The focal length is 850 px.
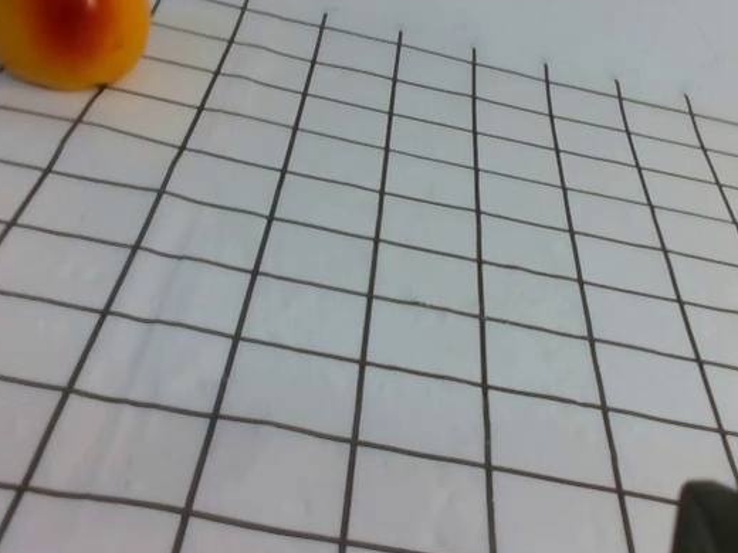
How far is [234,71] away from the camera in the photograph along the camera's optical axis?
0.42 metres

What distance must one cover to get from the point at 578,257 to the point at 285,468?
0.17m

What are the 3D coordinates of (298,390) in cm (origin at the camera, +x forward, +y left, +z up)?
(28.0, 2.3, -3.8)

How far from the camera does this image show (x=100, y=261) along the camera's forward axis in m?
0.30

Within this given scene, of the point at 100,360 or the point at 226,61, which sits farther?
the point at 226,61

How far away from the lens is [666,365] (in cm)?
32.8

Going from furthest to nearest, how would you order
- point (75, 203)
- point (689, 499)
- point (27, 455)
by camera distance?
point (75, 203)
point (27, 455)
point (689, 499)

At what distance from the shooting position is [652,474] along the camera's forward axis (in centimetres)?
28.6

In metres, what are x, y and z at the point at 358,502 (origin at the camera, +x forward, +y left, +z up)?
(0.254, 0.003, -0.068)

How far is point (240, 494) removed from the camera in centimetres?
24.7

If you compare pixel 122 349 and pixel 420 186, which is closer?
pixel 122 349

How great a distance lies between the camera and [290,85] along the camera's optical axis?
42.1 cm

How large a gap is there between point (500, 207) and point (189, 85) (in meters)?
0.15

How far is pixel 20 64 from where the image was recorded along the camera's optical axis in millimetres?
361

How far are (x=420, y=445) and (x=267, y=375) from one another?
5.5 centimetres

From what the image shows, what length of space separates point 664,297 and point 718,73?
204mm

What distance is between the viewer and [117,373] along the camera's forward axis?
27.0 cm

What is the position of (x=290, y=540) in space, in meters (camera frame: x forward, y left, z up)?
(0.240, 0.022, -0.075)

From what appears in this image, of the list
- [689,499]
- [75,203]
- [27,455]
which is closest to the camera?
[689,499]

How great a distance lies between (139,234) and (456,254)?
0.408 feet

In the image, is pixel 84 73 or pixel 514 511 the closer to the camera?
pixel 514 511

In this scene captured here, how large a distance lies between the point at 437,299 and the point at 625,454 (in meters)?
0.09

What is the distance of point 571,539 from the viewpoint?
0.26 metres
